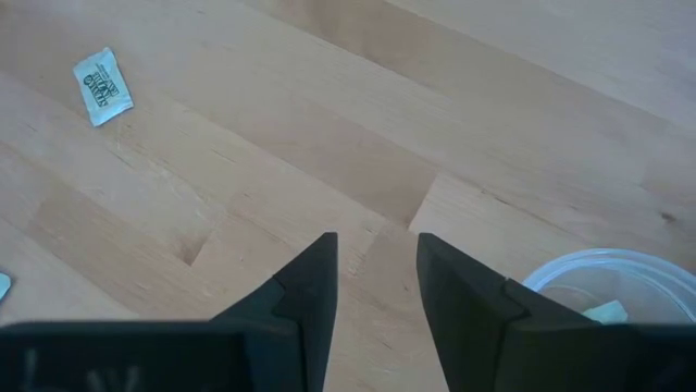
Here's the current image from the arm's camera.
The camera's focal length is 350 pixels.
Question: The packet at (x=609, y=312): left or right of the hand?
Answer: It's right for the packet at (x=609, y=312).

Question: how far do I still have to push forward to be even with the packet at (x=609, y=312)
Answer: 6.9 cm forward.

